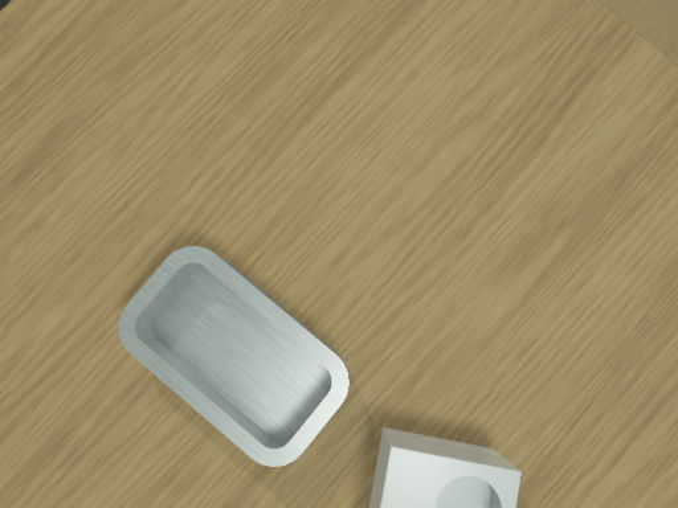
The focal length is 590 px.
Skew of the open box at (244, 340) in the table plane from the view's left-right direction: 39°
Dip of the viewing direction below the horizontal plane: 83°
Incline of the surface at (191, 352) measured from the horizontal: 0°
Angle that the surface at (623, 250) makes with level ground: 0°
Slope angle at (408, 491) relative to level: 0°
